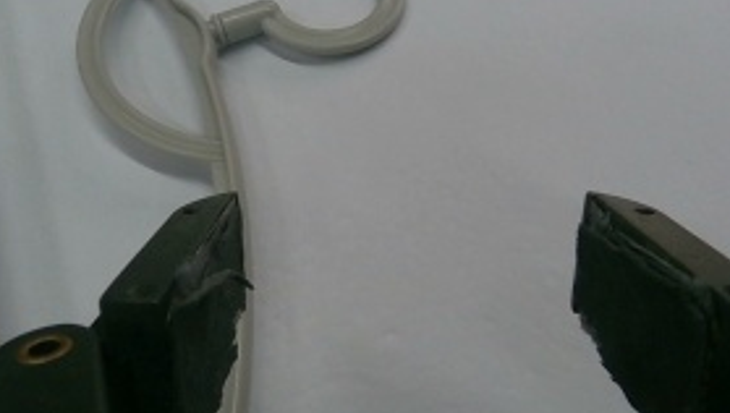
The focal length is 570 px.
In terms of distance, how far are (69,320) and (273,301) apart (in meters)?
0.068

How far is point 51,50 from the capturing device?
241mm

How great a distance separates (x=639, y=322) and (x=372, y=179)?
129mm

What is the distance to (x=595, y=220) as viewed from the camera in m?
0.095

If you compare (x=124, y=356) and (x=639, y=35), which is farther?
(x=639, y=35)

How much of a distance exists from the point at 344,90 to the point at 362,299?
0.085 m

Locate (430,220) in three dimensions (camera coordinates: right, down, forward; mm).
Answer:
(22, 5, 195)

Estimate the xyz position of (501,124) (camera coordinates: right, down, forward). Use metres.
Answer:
(0.051, -0.031, 0.211)

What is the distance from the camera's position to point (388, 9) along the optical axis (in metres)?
0.238

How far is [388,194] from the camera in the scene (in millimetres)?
201

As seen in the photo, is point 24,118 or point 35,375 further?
point 24,118

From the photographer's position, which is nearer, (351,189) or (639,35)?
(351,189)

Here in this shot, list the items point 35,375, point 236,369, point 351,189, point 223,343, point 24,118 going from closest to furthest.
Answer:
point 35,375 → point 223,343 → point 236,369 → point 351,189 → point 24,118

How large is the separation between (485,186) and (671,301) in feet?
0.414

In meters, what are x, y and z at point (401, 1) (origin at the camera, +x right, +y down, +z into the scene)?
(0.016, -0.087, 0.240)

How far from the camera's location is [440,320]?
0.179 metres

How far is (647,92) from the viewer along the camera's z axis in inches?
8.44

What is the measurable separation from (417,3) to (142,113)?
12.2 cm

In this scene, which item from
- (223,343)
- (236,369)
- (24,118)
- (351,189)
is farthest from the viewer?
(24,118)

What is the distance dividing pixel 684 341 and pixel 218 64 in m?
0.203

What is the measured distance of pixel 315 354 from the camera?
0.177 meters

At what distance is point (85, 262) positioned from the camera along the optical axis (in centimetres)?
19.5

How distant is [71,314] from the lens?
0.187m
